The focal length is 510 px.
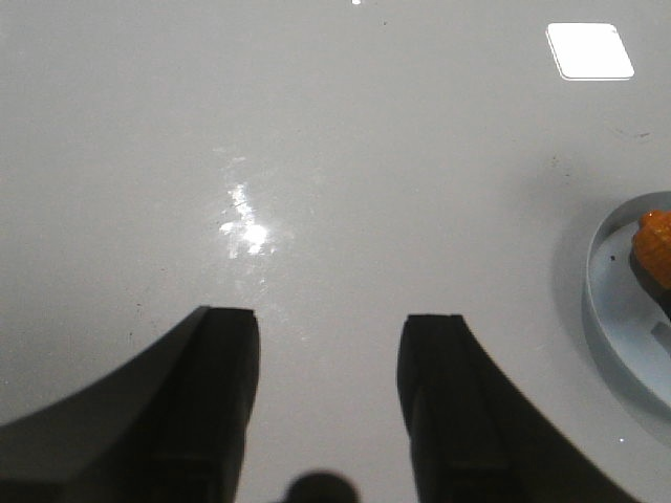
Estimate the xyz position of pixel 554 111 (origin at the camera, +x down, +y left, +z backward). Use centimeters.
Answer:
(-10.6, -19.7, -47.0)

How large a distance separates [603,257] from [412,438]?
35.2cm

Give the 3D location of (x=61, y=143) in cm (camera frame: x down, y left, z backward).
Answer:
(-7.0, 22.4, -42.3)

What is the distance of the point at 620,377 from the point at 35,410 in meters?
0.380

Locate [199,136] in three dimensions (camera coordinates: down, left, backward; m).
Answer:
(-0.077, 0.115, -0.434)

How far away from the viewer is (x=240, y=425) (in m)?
0.092

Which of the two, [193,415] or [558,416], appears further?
[558,416]

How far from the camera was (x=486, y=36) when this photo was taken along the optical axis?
51.6cm

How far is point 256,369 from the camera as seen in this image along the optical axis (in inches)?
4.41

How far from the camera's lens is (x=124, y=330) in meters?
0.348

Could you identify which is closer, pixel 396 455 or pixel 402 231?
pixel 396 455

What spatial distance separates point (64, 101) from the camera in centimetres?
44.6

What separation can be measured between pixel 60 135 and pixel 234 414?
41.4 centimetres

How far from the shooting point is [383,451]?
1.048 ft

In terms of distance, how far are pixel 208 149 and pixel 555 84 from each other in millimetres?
325

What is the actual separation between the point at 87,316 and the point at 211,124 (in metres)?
0.185

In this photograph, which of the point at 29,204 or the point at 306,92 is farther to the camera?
the point at 306,92

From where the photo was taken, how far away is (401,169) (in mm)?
428

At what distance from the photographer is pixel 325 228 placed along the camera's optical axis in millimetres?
395

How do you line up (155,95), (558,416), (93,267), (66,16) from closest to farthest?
(558,416)
(93,267)
(155,95)
(66,16)

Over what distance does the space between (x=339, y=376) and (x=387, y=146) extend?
0.200 metres

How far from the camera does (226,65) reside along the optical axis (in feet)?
1.566

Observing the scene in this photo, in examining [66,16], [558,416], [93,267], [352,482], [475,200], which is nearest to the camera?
[352,482]
